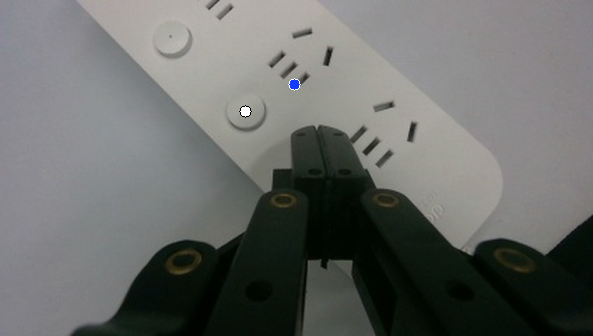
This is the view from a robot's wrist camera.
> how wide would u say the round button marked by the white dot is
1.4cm.
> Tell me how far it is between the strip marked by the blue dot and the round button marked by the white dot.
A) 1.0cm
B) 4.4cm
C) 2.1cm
C
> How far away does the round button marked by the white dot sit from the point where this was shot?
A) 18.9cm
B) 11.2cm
B
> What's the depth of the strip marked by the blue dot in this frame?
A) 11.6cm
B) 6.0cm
A
